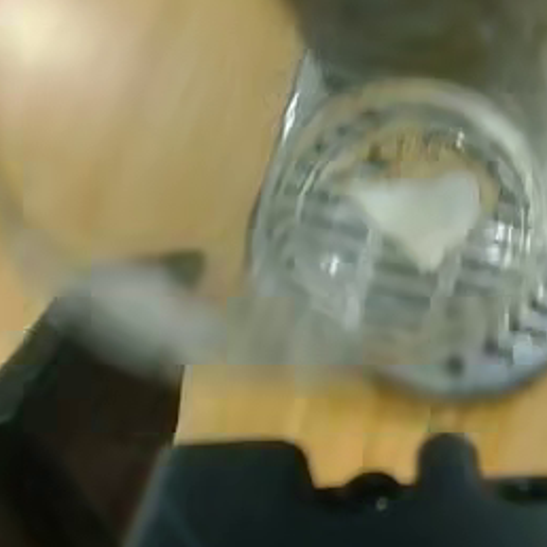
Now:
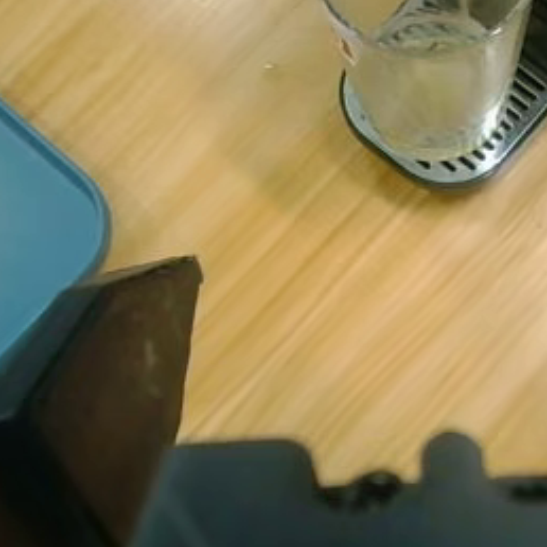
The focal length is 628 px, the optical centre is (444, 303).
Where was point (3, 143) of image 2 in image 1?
out of view
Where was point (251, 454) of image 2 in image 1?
on the gripper
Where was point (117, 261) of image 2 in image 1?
out of view
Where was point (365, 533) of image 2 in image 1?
on the gripper
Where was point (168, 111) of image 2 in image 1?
out of view
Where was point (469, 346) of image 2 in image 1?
out of view
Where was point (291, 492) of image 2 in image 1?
on the gripper
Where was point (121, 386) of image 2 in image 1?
on the gripper
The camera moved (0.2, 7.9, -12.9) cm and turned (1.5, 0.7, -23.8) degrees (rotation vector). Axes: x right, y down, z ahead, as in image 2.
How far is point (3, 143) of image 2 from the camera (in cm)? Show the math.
Same point in image 1: out of view, so can't triangulate
Estimated depth ≈ 29.5 cm
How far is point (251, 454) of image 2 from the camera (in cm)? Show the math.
Same point in image 1: it moves with the camera, so can't triangulate
Estimated depth ≈ 5.7 cm
